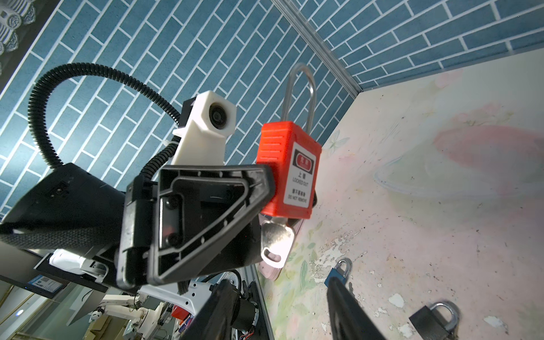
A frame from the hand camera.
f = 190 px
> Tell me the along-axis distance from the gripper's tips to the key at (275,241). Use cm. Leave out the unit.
3.6
